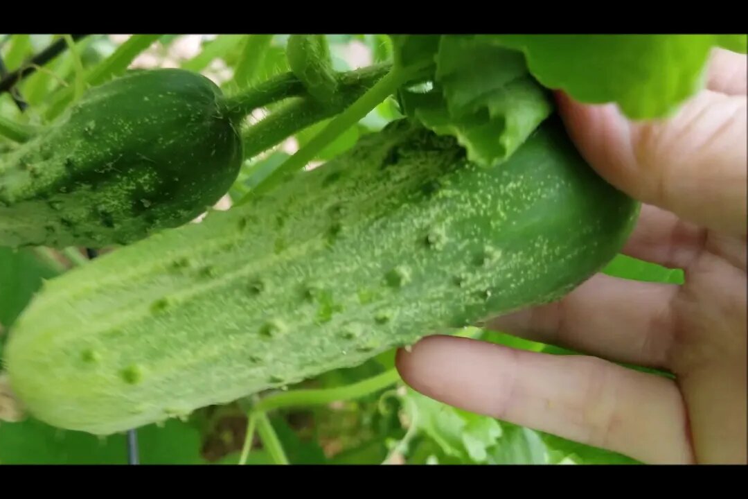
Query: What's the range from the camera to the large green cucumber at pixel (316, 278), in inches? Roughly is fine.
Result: 8
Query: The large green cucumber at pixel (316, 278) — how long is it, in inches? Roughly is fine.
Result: 5
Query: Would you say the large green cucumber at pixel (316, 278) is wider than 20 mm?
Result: Yes
